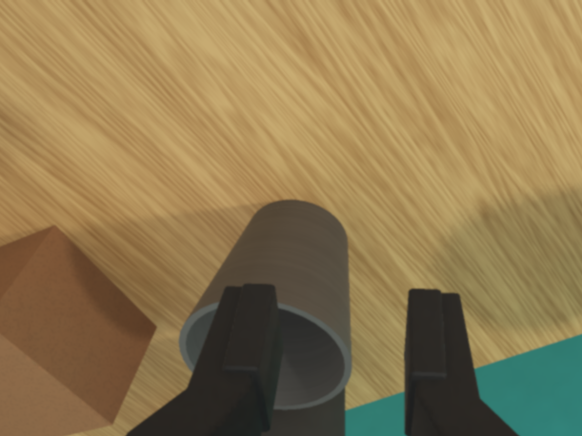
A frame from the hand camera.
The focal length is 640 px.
(1) What's the straight-line gap from fingertip to the cup at <305, 287> (millimetres)? No need to be exact.
Solution: 120 mm
(2) Which direction and how far sideways to align the fingertips with the box at <48, 344> (millimetres)? No need to be exact.
Solution: left: 156 mm
(3) Determine the axial distance between the fingertips and the box at <48, 344>. (in millimetres) No need to be exact.
Solution: 97 mm
(4) What about the spot at pixel <58, 139>, within 400 mm of the jaw tips? (yes/no)
Solution: yes
